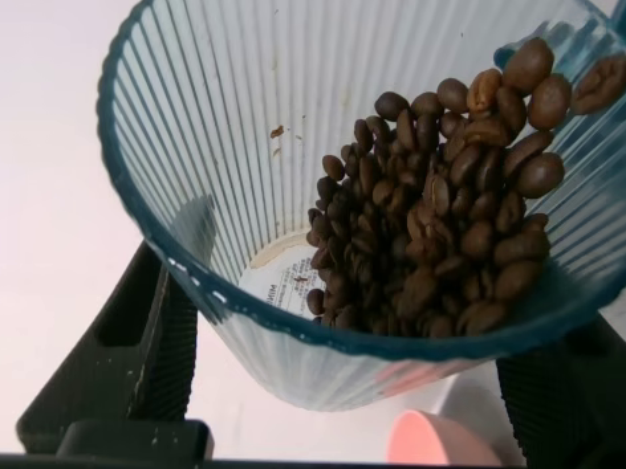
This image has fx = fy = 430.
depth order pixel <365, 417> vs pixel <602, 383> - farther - pixel <365, 417>
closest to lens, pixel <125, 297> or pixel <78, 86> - pixel <125, 297>
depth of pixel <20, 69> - 361 mm
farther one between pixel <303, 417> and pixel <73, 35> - pixel <303, 417>
